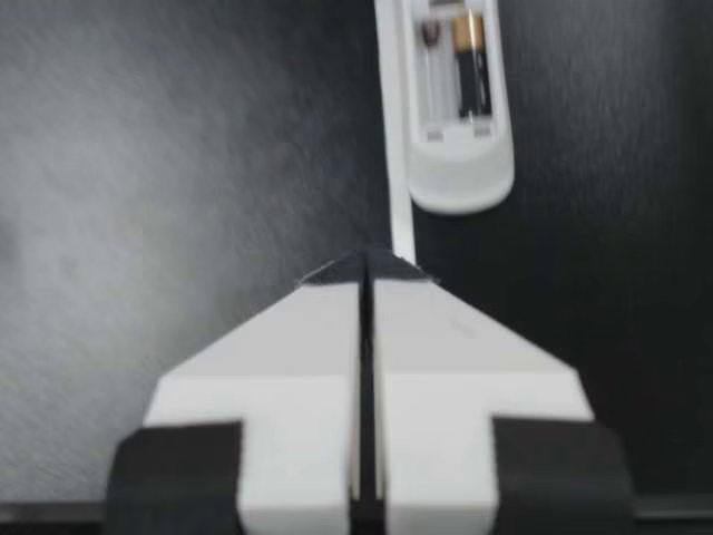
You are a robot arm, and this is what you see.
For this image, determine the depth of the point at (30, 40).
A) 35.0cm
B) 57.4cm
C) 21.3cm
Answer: A
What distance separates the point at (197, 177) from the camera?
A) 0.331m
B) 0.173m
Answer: A
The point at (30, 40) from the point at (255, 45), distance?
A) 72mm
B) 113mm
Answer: B
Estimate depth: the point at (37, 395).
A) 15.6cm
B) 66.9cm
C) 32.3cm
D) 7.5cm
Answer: C
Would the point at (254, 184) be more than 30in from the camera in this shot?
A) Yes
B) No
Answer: B
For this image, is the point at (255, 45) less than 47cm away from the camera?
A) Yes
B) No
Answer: A
